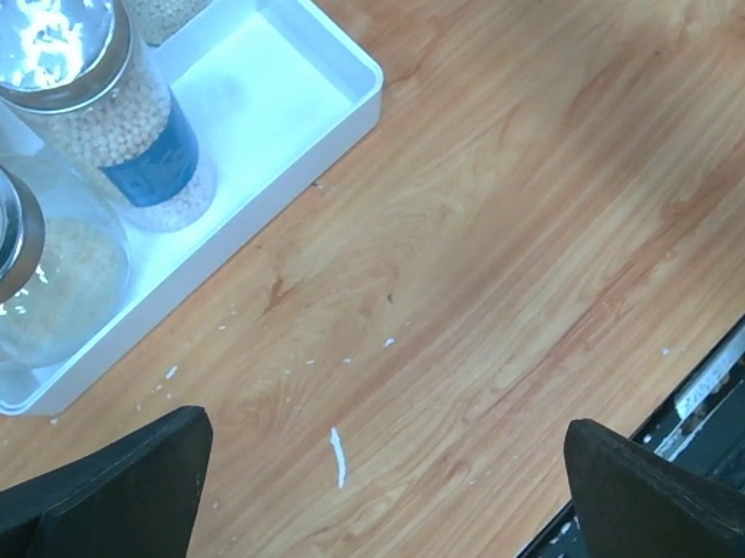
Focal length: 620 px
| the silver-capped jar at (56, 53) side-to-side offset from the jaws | left by 11.8 cm |
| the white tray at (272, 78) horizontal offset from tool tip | left by 7.5 cm |
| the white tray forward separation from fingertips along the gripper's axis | 28.7 cm |
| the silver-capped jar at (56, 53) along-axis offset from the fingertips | 13.4 cm |
